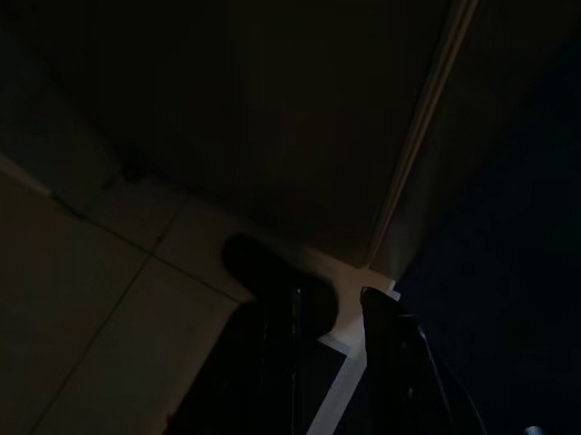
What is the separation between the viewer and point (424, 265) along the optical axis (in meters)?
0.573

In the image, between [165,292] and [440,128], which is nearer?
[440,128]

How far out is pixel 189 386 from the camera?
1.800ft

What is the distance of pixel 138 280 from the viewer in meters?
0.610

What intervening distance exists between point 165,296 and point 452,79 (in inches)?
18.92

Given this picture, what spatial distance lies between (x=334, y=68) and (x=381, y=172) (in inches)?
3.91

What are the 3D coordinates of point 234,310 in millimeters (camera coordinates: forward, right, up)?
(584, -72, -121)

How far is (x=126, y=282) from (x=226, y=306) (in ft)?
0.466

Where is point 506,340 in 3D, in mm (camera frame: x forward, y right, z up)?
(529, 259, -148)

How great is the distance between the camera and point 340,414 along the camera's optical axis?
0.516 meters

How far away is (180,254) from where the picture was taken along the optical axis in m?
0.622

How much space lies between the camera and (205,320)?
581 mm

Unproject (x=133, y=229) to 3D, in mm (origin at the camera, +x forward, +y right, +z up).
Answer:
(639, -221, -17)

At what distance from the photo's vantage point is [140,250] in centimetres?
62.7

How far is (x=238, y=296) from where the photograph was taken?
23.25 inches

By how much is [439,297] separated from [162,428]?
372 mm

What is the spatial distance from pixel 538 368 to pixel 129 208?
1.875 ft

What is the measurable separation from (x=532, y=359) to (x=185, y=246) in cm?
46.2

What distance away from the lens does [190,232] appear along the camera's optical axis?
0.633 m

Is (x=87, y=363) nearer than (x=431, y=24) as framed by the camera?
No

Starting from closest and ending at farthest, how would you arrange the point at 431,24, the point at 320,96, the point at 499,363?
the point at 431,24 < the point at 320,96 < the point at 499,363

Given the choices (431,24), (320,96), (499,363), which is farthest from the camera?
(499,363)
